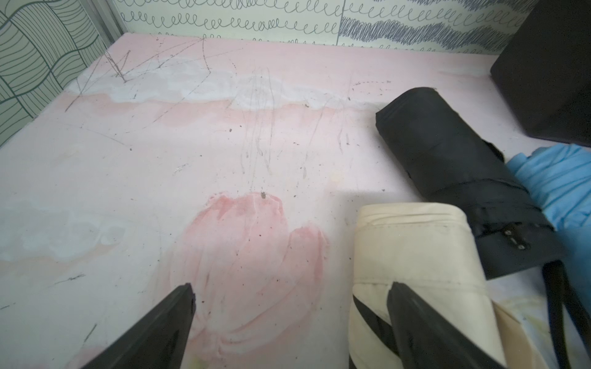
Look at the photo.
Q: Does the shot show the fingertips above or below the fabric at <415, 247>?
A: below
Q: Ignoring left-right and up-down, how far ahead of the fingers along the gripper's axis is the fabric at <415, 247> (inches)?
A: 0.8
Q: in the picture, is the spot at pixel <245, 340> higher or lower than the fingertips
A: lower
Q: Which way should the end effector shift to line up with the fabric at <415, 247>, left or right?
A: right
